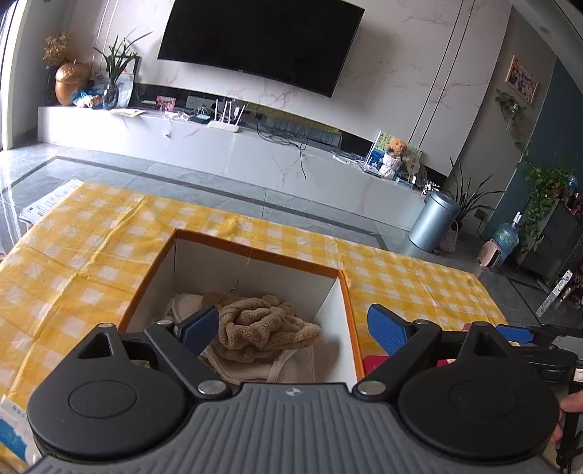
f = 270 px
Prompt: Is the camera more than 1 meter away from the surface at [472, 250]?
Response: yes

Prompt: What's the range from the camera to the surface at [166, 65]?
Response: 1.44 meters

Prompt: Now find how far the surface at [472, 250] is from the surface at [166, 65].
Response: 2.97 meters

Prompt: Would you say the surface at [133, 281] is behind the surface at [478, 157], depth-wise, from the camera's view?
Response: no

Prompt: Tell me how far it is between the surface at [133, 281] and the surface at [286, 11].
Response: 1.70 meters

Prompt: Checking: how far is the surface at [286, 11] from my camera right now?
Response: 1.20 meters

